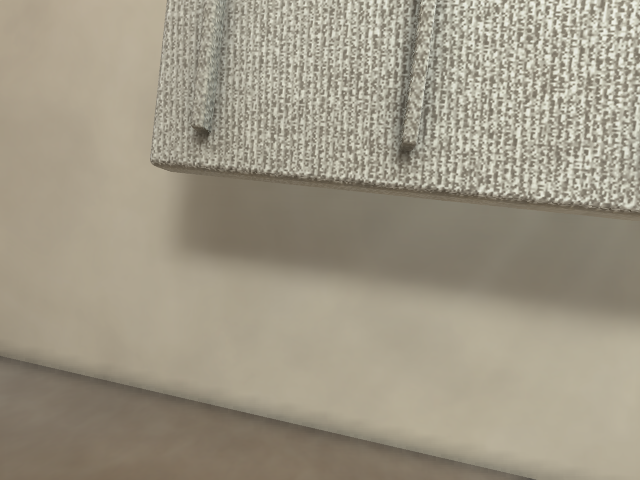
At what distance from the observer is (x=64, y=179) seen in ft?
2.004

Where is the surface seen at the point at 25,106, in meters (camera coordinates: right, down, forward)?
(-0.673, -0.305, 0.623)

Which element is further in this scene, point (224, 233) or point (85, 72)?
point (85, 72)

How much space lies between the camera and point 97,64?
0.595m

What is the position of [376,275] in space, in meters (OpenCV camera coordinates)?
(0.107, 0.067, 0.517)

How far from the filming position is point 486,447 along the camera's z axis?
494mm

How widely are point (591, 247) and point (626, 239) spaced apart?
0.054 metres

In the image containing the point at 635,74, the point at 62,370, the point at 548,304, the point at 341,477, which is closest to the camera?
the point at 635,74

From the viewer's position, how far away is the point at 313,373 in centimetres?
53.7

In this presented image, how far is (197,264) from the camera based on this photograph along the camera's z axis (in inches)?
22.38

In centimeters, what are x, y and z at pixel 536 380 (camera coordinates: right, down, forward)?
(38.2, 24.8, 48.0)

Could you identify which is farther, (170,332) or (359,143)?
(170,332)

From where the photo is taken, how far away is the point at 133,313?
1.940 ft

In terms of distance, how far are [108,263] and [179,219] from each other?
19.5 centimetres

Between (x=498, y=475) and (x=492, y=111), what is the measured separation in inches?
23.62

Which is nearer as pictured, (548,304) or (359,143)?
(359,143)

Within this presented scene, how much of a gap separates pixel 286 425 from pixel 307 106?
57.1 cm

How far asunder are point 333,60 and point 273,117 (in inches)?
4.11

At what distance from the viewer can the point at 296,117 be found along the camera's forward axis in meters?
0.356

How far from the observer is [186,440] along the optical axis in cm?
47.1

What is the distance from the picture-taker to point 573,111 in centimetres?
31.1

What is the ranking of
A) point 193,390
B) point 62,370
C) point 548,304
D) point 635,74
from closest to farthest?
point 635,74
point 548,304
point 193,390
point 62,370

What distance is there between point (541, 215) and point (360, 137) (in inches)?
14.56
